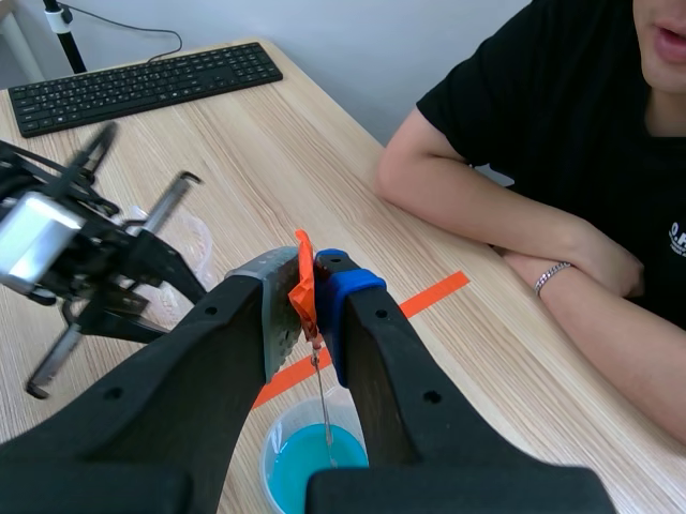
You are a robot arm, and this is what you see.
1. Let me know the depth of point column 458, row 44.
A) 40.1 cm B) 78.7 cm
B
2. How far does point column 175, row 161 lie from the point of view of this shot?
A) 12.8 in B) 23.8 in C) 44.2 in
B
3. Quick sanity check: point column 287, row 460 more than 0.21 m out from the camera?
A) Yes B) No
A
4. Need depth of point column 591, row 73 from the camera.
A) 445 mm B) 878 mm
A
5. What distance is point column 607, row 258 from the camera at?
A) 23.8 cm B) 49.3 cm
B
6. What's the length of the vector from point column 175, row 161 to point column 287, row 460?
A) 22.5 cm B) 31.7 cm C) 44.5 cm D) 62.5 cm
C
